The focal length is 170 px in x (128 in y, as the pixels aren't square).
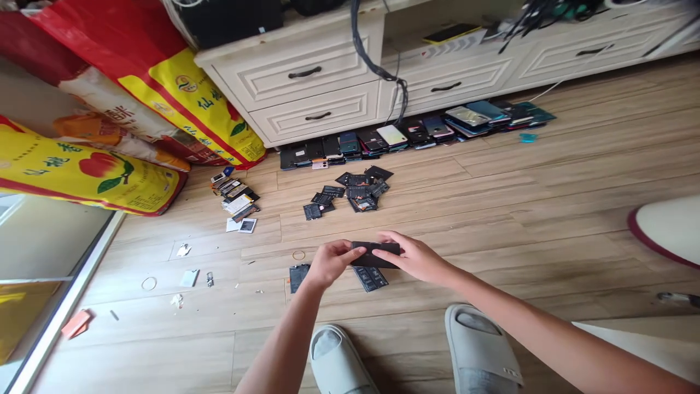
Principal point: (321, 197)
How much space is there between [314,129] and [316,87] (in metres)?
0.195

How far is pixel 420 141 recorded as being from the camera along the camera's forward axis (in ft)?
2.284

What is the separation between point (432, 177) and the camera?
2.123ft

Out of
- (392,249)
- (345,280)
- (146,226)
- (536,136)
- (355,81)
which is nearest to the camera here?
(392,249)

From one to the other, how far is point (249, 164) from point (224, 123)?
0.277 metres

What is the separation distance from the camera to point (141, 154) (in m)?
0.800

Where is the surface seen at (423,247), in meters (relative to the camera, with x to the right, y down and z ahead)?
(0.187, 0.121, 0.312)

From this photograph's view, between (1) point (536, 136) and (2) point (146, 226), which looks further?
(2) point (146, 226)

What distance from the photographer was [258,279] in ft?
1.887

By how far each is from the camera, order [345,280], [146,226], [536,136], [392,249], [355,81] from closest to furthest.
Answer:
[392,249] → [345,280] → [355,81] → [536,136] → [146,226]

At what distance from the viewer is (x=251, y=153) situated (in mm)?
818

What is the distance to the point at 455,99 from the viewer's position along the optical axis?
0.688 metres

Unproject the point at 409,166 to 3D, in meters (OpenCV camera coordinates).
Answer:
(0.357, -0.165, 0.691)

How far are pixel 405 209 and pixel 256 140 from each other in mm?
748

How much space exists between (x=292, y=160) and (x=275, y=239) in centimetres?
45.9

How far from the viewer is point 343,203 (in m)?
0.652

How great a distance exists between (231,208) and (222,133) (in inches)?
15.66

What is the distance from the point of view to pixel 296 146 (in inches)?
32.80

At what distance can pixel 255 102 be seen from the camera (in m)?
0.613

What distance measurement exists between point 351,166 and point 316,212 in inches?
12.22

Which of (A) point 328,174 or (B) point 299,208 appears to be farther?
(A) point 328,174

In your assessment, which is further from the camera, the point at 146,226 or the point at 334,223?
the point at 146,226

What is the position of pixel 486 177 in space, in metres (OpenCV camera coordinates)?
(0.596, -0.095, 0.616)
